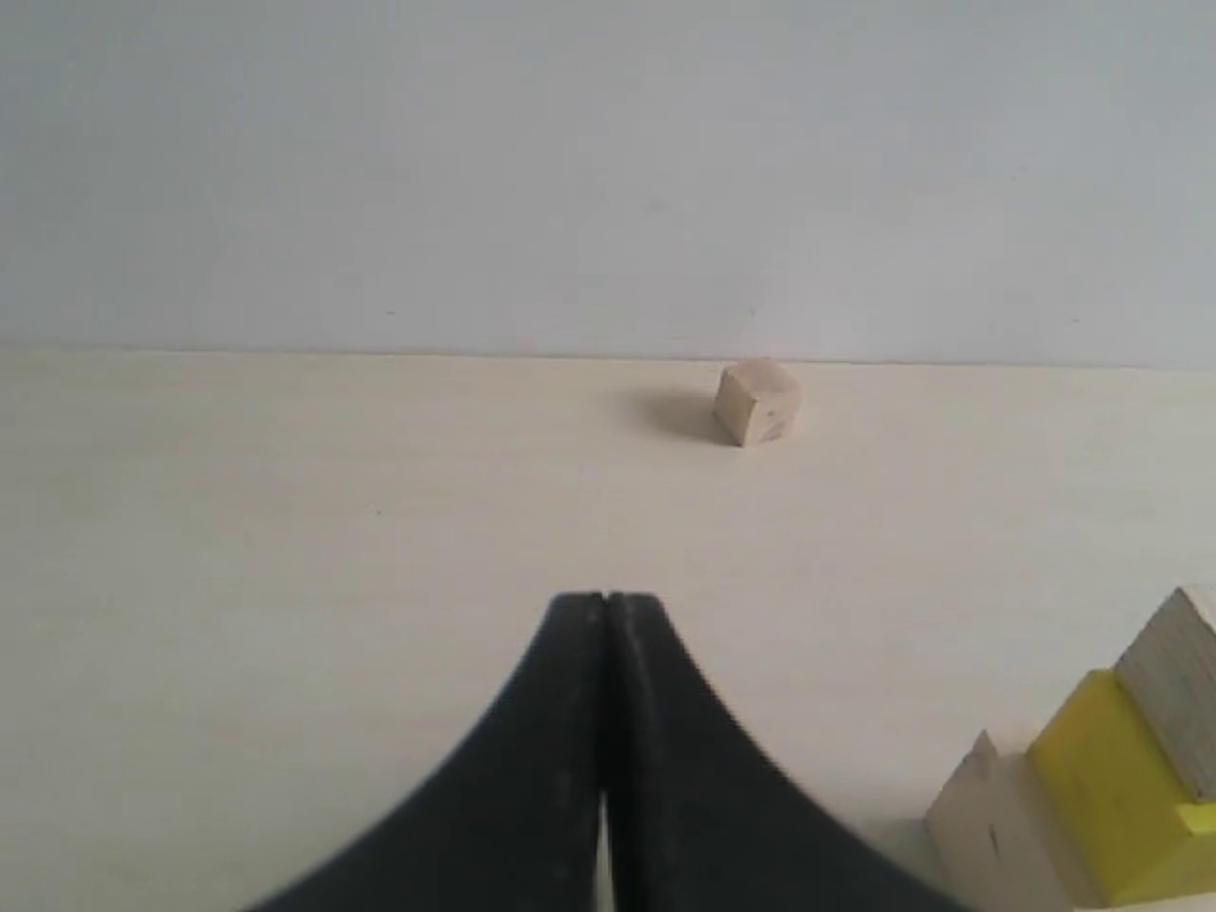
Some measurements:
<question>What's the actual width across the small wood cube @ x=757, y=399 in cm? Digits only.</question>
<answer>5.9</answer>
